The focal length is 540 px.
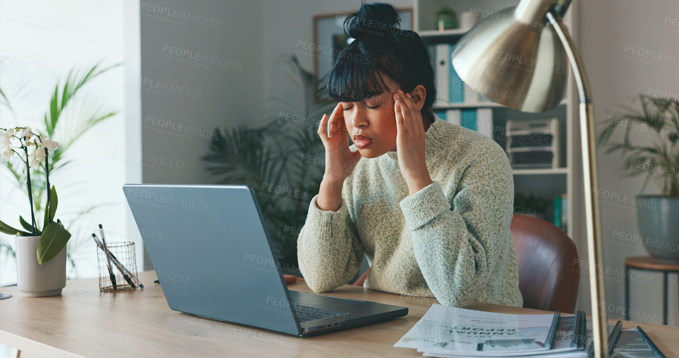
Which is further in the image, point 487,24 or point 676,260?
point 676,260

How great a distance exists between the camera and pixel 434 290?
0.99 m

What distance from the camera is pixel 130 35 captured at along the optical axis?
2.31 meters

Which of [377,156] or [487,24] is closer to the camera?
[487,24]

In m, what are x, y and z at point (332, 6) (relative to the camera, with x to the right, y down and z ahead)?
(-0.04, -0.98, 3.05)

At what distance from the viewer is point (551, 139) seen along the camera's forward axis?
243cm

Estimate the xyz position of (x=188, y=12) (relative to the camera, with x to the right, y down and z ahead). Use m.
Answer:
(-0.73, -0.80, 2.60)

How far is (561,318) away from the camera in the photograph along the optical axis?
80cm

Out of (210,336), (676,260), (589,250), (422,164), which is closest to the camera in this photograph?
(589,250)

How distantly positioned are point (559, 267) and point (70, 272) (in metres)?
2.09

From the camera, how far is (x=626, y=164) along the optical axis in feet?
8.39

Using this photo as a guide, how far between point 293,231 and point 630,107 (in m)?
1.73

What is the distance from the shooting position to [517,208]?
8.28 feet

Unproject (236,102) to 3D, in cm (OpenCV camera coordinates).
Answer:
(-57, -42, 298)

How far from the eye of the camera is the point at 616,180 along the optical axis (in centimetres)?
260

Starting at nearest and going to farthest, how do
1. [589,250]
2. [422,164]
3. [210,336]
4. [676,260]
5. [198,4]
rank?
[589,250]
[210,336]
[422,164]
[676,260]
[198,4]

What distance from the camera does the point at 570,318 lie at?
31.6 inches

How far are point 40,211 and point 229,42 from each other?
50.8 inches

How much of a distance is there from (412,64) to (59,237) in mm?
826

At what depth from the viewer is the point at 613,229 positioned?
262 centimetres

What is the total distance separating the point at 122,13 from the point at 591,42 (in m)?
2.17

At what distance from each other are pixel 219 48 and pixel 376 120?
1.96 m

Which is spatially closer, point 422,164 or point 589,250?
point 589,250
